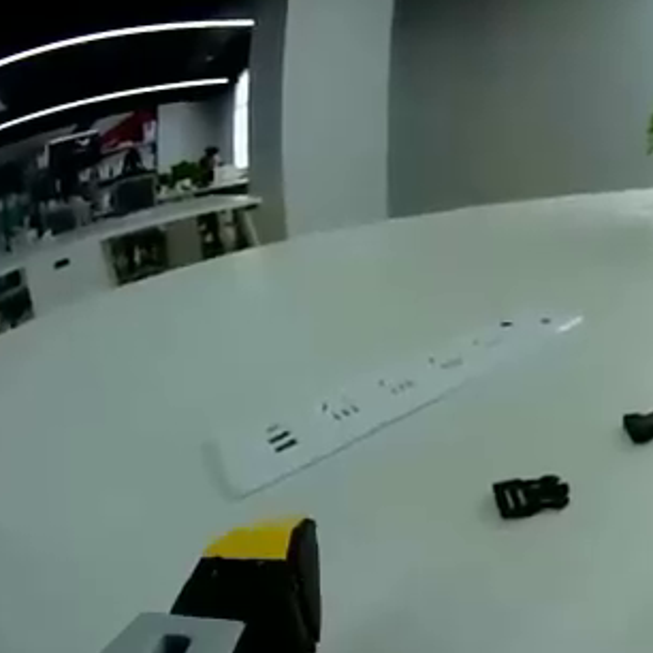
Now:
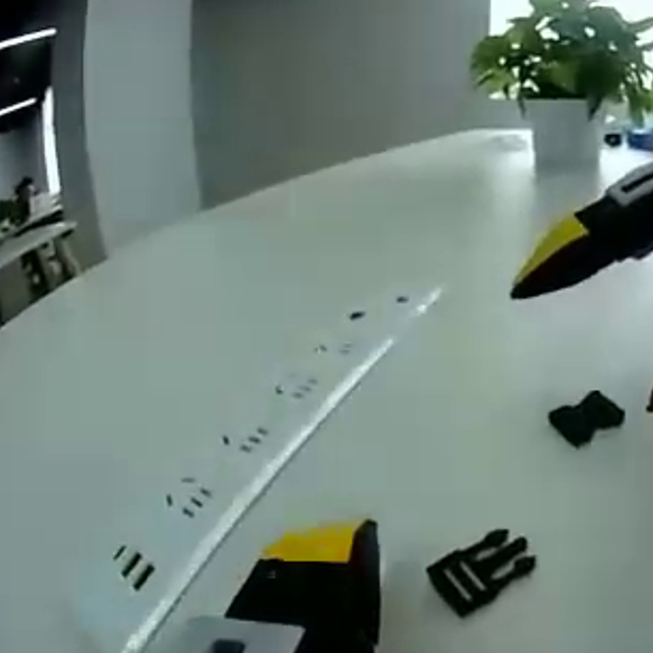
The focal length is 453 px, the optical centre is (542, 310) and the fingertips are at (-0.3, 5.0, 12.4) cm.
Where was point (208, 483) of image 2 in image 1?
[357, 403]
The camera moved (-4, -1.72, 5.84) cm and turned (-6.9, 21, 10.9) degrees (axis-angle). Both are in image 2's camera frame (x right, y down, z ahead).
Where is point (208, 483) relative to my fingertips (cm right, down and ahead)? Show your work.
In image 1: (357, 403)
Lens distortion: too large to triangulate
Depth by eye ≈ 14.4 cm
Right of the camera ≈ -14.3 cm
Down from the camera ≈ 7.4 cm
Offset = (right, down, depth) - fingertips = (-14.3, 7.4, 14.4) - (-0.3, 5.0, 12.4) = (-14.0, 2.4, 2.0) cm
Between the fingers? no
